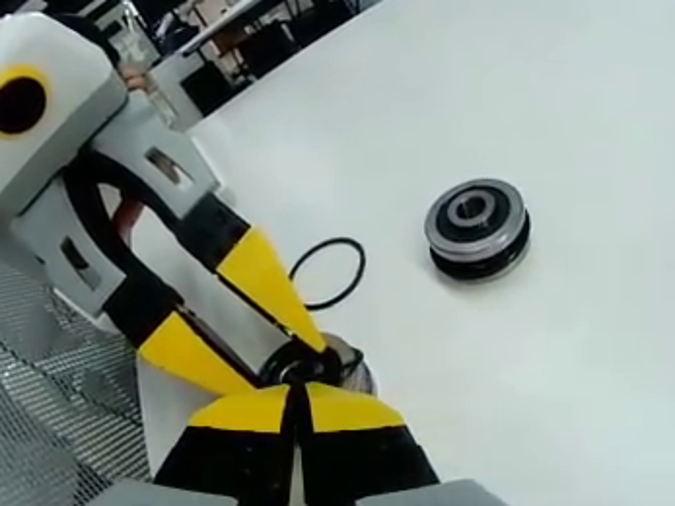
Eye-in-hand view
Input: Quick one: depth of the point at column 234, row 252?
Output: The depth is 5.5 inches.
Input: closer one? the point at column 376, row 193 / the point at column 238, row 45
Output: Closer: the point at column 376, row 193
Input: Tell me if the point at column 438, row 115 is beyond 25 inches from the camera. Yes or no?
Output: no
Input: is the point at column 205, row 72 behind the point at column 312, row 397 depth-wise
Yes or no?
Output: yes
Input: Is distance camera to the point at column 18, row 283 smaller than 20 inches? Yes or no?
Output: yes
